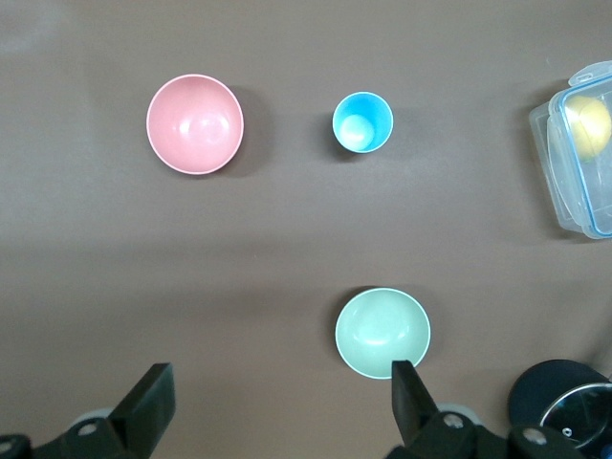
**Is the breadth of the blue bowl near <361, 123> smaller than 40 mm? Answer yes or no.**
no

